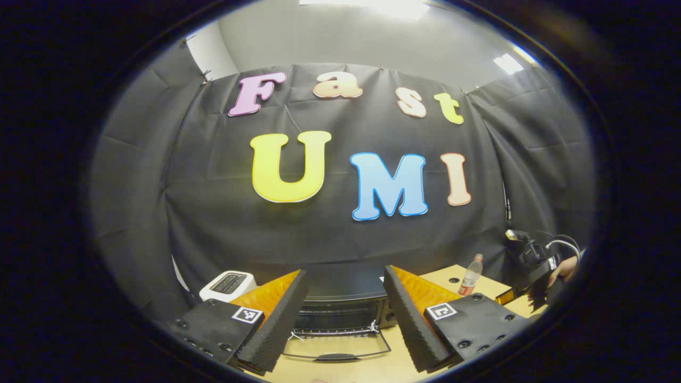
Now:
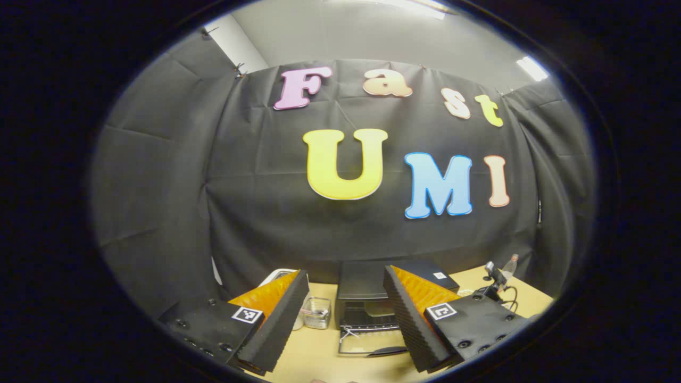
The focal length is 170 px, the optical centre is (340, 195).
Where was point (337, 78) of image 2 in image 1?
[290, 83]
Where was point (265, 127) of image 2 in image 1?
[218, 133]
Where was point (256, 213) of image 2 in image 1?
[208, 217]
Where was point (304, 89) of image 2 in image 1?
[257, 95]
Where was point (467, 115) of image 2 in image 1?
[422, 113]
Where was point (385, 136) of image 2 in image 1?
[329, 137]
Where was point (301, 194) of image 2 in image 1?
[249, 198]
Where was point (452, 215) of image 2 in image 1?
[405, 215]
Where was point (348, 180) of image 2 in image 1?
[290, 182]
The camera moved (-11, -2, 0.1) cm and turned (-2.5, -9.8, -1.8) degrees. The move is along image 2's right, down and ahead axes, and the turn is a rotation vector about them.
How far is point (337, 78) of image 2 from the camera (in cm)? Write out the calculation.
Match in image 1: (290, 83)
Lens distortion: too large to triangulate
Depth by eye: about 70.3 cm
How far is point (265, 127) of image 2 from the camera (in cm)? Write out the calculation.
Match in image 1: (218, 133)
Lens distortion: too large to triangulate
Depth by eye: about 69.1 cm
